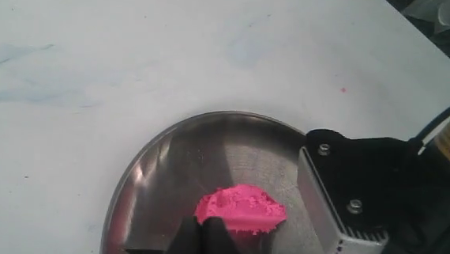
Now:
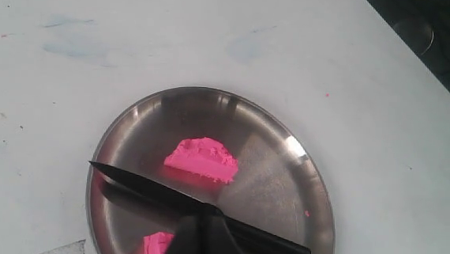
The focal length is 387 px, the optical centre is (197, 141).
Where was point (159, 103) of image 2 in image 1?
[166, 148]
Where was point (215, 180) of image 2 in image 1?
[254, 232]
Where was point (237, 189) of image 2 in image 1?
[287, 240]
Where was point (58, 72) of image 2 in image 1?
[22, 129]
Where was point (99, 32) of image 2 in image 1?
[65, 60]
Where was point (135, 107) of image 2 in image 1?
[138, 160]
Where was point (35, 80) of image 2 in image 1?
out of view
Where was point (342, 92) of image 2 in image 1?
[358, 84]
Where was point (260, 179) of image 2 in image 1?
[306, 217]
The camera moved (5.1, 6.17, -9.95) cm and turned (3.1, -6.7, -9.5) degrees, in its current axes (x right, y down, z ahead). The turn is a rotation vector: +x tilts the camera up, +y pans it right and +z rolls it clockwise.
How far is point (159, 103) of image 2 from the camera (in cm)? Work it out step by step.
Same point in image 1: (166, 148)
Lens distortion: small
Corrected for the turn = (166, 148) rotated by (-3.1, 6.7, 9.5) degrees = (209, 167)
Parallax in y = 167 - 103 = 64 px
Pixels from centre = 167 - 141 = 26 px
Depth = (focal length × move down - pixels from centre × move ahead) / parallax = (387 × 6.17 - 26 × (-9.95)) / 64 = (2387.79 - (-258.7)) / 64 = 2646.49 / 64 = 41.4 cm
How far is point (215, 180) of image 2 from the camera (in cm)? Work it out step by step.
Same point in image 1: (254, 232)
Lens distortion: small
Corrected for the turn = (254, 232) rotated by (-3.1, 6.7, 9.5) degrees = (284, 269)
Parallax in y = 269 - 180 = 89 px
Pixels from centre = 269 - 141 = 128 px
Depth = (focal length × move down - pixels from centre × move ahead) / parallax = (387 × 6.17 - 128 × (-9.95)) / 89 = (2387.79 - (-1273.6)) / 89 = 3661.39 / 89 = 41.1 cm
